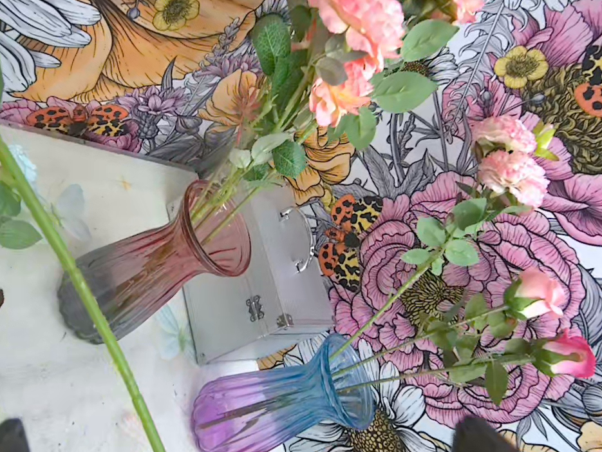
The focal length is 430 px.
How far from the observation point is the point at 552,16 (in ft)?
2.17

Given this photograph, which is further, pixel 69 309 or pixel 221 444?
pixel 221 444

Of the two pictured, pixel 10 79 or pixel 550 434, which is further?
pixel 550 434

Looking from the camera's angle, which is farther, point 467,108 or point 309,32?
point 467,108

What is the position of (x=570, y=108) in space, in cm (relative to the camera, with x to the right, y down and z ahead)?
(36.9, -15.6, 64.9)

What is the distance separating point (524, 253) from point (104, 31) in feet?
2.06

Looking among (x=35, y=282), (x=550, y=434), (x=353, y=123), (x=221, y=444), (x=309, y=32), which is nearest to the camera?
(x=309, y=32)

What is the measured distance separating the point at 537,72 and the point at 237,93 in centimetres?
44.9

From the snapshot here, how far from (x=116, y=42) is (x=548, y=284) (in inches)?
23.44

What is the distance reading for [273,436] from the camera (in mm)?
545

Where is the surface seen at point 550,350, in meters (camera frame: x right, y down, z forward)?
(0.284, 0.132, 0.554)

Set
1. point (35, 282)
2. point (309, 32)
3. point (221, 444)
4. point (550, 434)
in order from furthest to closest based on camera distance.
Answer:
point (550, 434)
point (221, 444)
point (35, 282)
point (309, 32)

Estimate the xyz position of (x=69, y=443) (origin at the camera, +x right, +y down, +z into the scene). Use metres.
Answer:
(-0.241, 0.208, 0.431)

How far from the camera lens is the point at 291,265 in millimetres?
665

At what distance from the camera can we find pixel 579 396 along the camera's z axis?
2.092 feet

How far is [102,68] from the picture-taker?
522 millimetres

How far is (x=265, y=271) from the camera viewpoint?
61.2 cm

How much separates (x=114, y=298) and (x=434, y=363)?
1.635 feet

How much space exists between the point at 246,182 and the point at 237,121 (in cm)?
42.3

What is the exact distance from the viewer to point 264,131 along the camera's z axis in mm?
368

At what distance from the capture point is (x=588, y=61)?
641 millimetres

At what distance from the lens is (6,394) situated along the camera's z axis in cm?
39.5

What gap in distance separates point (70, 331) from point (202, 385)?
218mm
